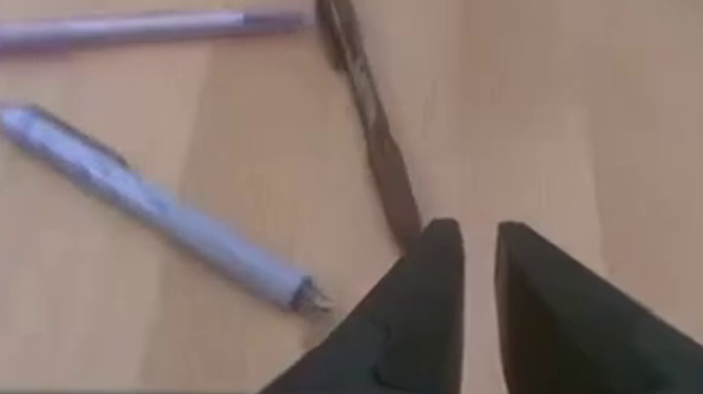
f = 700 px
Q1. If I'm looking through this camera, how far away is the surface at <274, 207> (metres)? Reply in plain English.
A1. The depth of the surface at <274, 207> is 0.239 metres.

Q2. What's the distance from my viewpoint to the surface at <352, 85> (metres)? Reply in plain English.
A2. The surface at <352, 85> has a depth from the camera of 0.261 metres.

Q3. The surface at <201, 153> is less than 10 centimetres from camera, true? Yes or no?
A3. no

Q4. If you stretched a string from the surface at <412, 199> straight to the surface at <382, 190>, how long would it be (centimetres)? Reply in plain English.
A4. In the real scene, the surface at <412, 199> and the surface at <382, 190> are separated by 1.1 centimetres, point to point.

